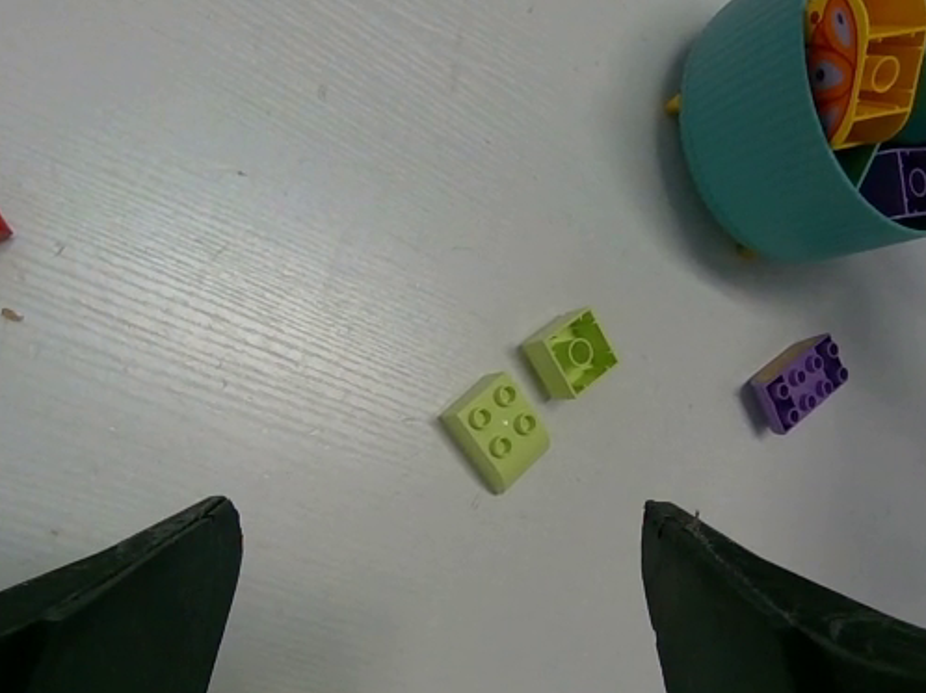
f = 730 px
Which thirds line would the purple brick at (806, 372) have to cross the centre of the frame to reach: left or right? Left.
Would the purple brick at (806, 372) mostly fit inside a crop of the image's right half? Yes.
